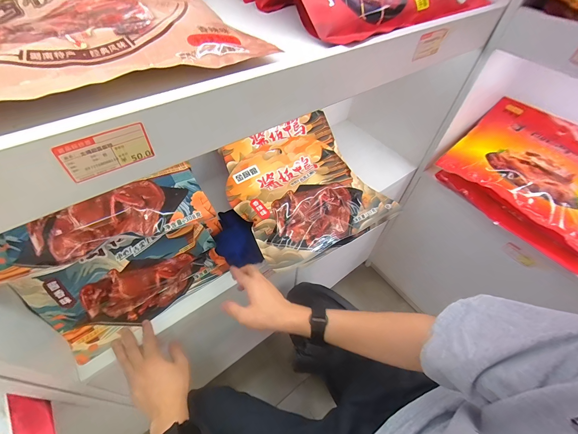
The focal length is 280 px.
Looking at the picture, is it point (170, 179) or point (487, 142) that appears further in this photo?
point (487, 142)

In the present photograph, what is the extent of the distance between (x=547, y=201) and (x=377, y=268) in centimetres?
72.2

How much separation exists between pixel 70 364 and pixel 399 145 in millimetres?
957

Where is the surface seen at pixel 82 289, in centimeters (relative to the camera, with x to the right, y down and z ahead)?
(-33.7, 11.8, 44.9)

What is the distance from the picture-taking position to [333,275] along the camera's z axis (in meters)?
1.48

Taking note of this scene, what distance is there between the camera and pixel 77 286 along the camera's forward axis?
17.53 inches

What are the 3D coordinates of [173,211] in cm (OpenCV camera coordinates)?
(-19.7, -1.0, 46.8)

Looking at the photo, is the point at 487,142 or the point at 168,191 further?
the point at 487,142

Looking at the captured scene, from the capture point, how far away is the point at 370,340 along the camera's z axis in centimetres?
40.5

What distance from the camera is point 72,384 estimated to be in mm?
439

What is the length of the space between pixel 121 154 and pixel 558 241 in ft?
2.91

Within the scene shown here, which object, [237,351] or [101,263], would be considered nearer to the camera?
[101,263]

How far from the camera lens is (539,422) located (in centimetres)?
23.0

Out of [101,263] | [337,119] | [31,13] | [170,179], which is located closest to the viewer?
[31,13]

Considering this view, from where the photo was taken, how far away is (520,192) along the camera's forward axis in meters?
0.71

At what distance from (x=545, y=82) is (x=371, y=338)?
0.72 m

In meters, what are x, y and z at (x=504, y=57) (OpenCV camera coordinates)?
(0.495, -0.366, 0.631)

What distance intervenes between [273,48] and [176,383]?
0.50 meters

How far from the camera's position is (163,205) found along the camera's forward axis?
46.8cm

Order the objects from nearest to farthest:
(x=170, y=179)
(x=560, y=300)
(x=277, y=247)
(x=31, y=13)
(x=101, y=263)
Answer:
(x=31, y=13)
(x=101, y=263)
(x=170, y=179)
(x=277, y=247)
(x=560, y=300)

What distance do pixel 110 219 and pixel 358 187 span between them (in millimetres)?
515

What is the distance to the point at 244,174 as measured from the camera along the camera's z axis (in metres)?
0.65

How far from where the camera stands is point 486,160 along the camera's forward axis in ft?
2.46
